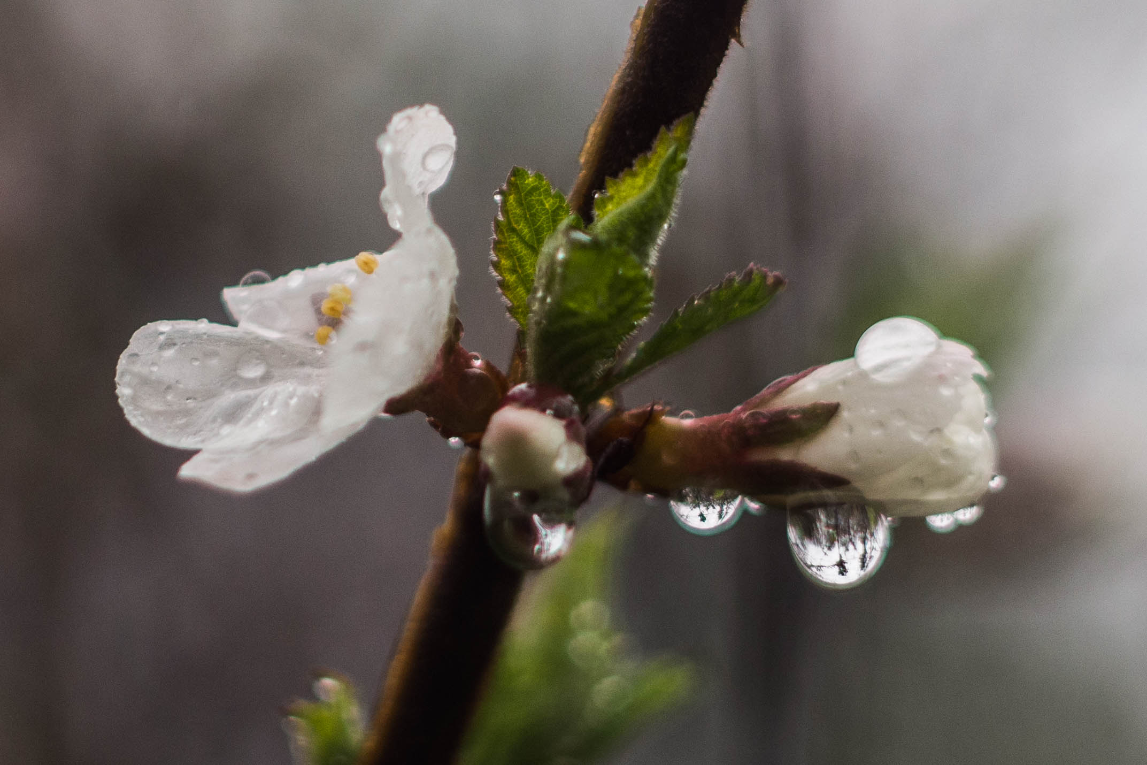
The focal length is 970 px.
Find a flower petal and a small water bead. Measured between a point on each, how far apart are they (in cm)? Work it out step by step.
Flower petal: at (398, 282), depth ≈ 3.9 cm
Small water bead: at (839, 544), depth ≈ 4.7 cm
Difference across the image ≈ 2.3 cm
Depth difference = 4.7 - 3.9 = 0.8 cm
Total distance = √(difference across the image² + depth difference²) = √(2.3² + 0.8²) = 2.4 cm
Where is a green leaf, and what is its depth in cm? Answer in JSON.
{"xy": [702, 319], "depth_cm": 4.3}
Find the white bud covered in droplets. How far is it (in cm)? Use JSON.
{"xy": [900, 420], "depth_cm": 4.5}
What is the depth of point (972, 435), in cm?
4.5
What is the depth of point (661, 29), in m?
0.046
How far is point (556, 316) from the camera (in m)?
0.041
